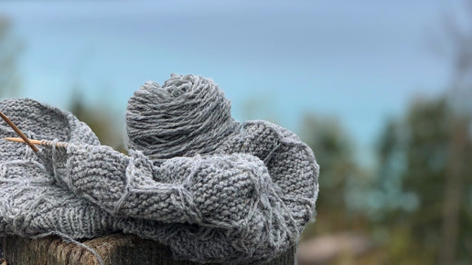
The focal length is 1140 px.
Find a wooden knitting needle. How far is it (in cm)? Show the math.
Pixel: (37, 142)
Endpoints: (5, 138), (67, 145)
Span in the image = sqrt((67 - 5)^2 + (145 - 138)^2) = 62 px
True span: about 5.3 cm
Depth = focal length * true span / span in the image = 1140 * 5.3 / 62 = 97.5 cm
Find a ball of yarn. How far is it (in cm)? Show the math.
Pixel: (179, 118)
Endpoints: (127, 123), (230, 111)
Span in the image = sqrt((230 - 127)^2 + (123 - 111)^2) = 104 px
True span: about 9.1 cm
Depth = focal length * true span / span in the image = 1140 * 9.1 / 104 = 99.8 cm
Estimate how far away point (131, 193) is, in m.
0.891
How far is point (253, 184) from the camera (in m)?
0.887
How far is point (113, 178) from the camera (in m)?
0.906
